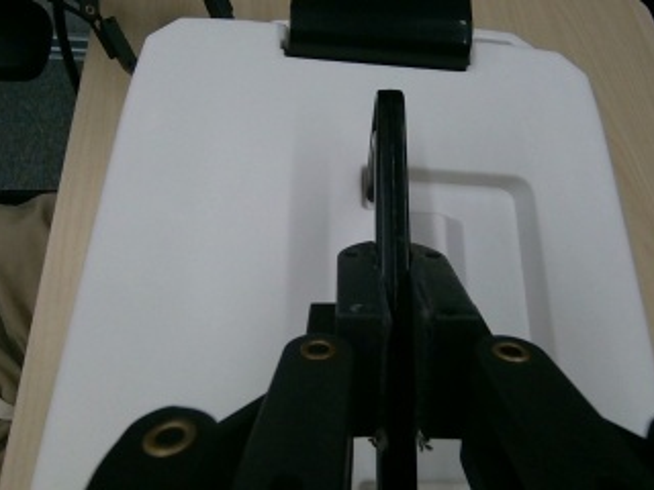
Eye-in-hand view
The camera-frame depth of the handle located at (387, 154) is 0.11 meters.
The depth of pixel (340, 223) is 0.13 meters.
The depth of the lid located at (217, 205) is 0.13 meters.
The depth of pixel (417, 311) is 0.08 meters.
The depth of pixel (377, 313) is 0.07 meters.
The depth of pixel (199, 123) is 0.14 meters.
